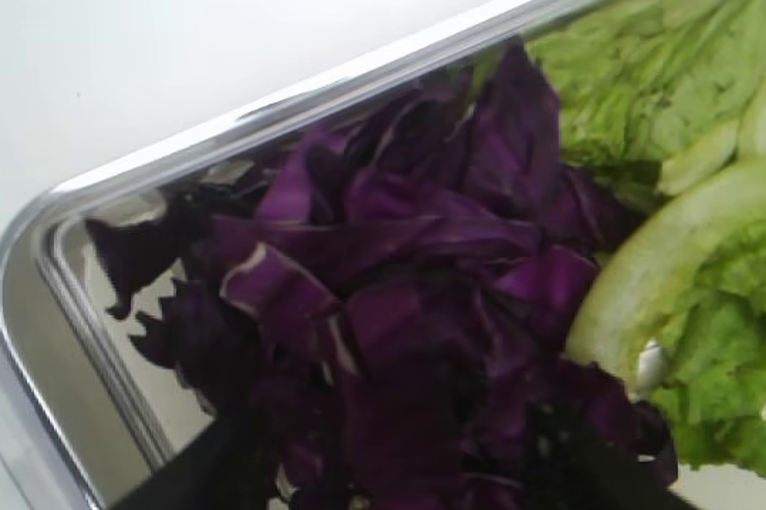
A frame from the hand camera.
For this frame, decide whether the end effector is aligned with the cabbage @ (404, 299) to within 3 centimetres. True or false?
true
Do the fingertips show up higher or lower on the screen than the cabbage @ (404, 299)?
lower
